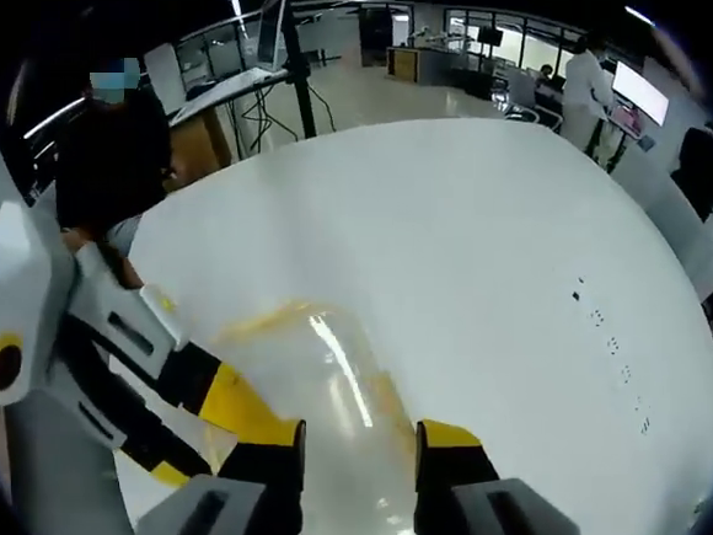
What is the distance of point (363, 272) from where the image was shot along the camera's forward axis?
262 millimetres

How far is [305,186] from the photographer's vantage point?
1.201 ft

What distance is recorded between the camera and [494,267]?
0.850 feet

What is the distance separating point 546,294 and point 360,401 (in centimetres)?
23.2

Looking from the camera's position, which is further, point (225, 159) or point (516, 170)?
point (225, 159)

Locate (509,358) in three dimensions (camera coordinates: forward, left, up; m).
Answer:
(0.195, -0.141, -0.079)

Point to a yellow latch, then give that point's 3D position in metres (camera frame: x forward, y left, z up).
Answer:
[257,320], at (0.234, 0.096, -0.050)

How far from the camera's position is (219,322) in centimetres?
23.5

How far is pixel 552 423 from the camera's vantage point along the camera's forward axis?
0.494ft

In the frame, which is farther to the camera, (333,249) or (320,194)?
(320,194)

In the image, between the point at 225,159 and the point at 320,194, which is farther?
the point at 225,159

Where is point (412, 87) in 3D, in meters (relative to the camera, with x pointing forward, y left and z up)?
(3.070, -0.803, 2.679)

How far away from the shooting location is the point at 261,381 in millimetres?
197

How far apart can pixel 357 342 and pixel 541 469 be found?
212 millimetres

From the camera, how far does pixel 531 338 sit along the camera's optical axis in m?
0.205

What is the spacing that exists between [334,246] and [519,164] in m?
0.419

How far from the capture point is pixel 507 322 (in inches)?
8.56

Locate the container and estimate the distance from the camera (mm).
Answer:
[331,399], 186 mm

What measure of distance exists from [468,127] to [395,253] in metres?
0.475
